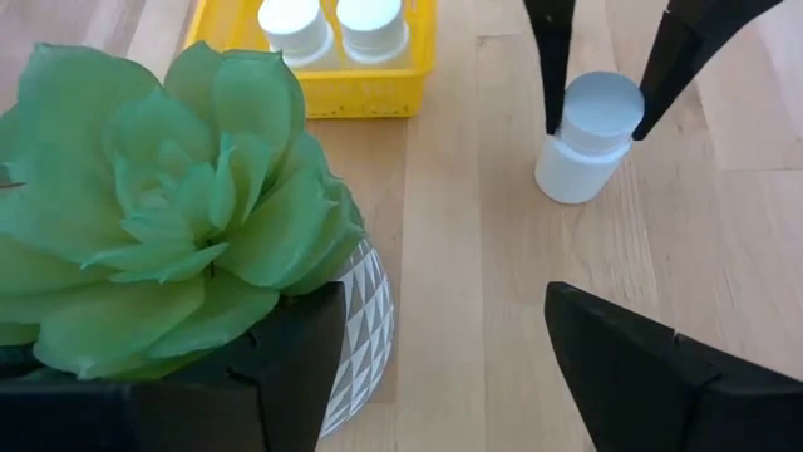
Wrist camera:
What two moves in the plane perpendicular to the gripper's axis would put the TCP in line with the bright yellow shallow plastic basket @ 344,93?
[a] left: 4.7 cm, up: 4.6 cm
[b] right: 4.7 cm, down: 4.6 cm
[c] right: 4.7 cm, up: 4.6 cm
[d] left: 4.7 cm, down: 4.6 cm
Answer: [a] left: 4.7 cm, up: 4.6 cm
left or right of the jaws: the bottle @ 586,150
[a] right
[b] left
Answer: [a] right
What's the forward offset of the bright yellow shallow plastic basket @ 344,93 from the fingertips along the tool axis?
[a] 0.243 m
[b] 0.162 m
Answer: [b] 0.162 m
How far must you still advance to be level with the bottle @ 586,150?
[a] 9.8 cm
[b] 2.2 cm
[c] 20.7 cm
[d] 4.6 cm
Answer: [a] 9.8 cm
